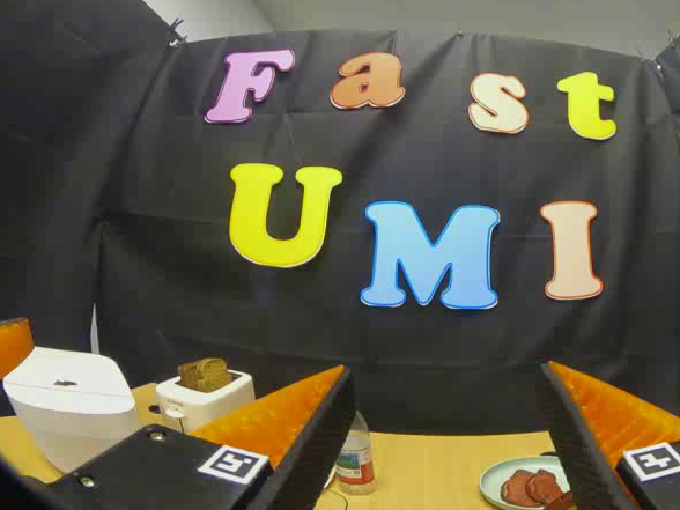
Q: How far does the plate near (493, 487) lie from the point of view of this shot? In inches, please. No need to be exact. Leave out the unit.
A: 19
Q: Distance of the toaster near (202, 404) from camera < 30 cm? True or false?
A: false
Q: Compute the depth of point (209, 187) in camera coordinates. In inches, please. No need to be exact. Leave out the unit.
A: 42
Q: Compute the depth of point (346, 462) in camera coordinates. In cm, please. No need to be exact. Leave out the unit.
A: 50
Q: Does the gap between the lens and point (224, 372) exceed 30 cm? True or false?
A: true
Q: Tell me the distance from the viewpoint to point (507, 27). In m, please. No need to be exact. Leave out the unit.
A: 1.92
